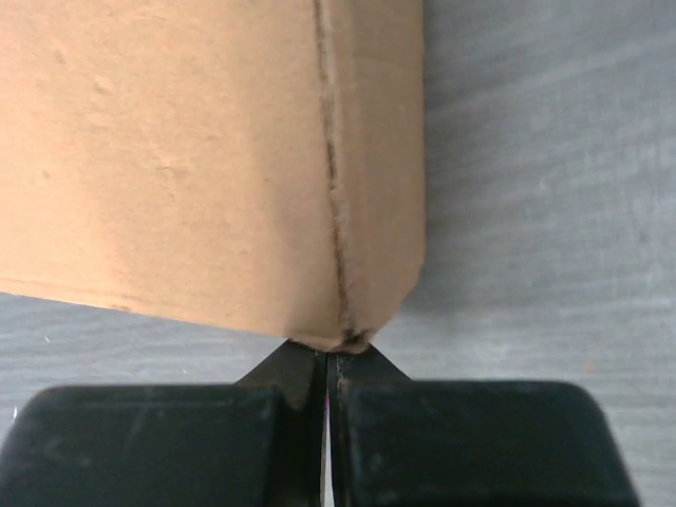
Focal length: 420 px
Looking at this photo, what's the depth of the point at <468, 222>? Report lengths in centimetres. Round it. Approximately 13 centimetres.
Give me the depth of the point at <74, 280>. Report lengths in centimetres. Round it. 12 centimetres or so.
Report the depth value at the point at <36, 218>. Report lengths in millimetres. 121 millimetres.
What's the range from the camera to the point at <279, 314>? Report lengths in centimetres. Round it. The depth is 10 centimetres.
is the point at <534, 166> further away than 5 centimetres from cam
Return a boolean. True
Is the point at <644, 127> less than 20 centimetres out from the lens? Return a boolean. True
